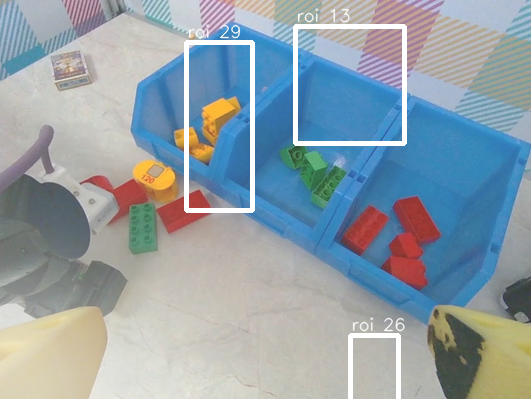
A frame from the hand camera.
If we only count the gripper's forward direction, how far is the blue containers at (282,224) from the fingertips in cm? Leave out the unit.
26.8
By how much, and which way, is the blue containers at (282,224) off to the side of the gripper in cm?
right 2.2
